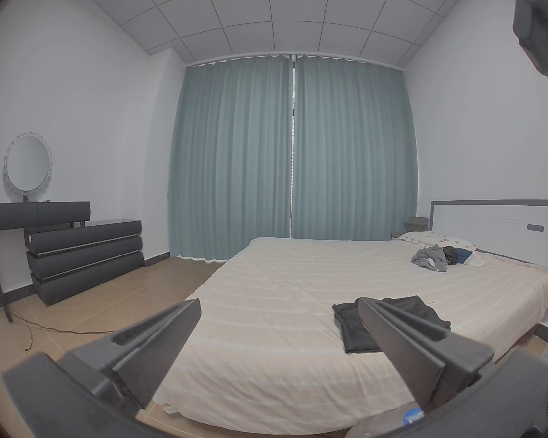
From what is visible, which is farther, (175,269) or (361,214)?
(361,214)

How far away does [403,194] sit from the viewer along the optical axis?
74.13 inches

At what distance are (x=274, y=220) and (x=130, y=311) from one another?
1627 millimetres

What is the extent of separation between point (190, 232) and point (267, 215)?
41.22 inches

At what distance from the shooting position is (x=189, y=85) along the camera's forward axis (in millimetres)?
2006

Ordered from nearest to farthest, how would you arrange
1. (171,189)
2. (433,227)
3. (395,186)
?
(433,227), (395,186), (171,189)

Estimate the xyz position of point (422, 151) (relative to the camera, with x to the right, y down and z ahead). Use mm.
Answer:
(1910, -878, 1689)

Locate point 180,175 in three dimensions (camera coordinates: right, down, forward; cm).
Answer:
(-124.5, -57.8, 209.2)

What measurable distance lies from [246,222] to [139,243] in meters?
1.285

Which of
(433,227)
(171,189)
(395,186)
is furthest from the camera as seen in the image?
(171,189)

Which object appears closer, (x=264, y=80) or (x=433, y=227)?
(x=433, y=227)

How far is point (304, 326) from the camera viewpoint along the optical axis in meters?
0.404

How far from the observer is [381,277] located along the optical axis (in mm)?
704

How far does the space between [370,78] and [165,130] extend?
2.892m

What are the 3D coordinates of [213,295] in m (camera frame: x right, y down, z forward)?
(-0.204, 0.257, 0.535)

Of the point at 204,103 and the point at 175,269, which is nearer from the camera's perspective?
the point at 175,269

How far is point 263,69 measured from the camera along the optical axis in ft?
6.252

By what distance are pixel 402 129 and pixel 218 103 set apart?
2498 mm

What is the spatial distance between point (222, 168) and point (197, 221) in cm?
74.2

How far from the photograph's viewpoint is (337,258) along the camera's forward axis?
3.383 feet

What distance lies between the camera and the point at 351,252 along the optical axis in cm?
118.5

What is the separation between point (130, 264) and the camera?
1.498 meters

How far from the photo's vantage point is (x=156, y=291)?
1214mm
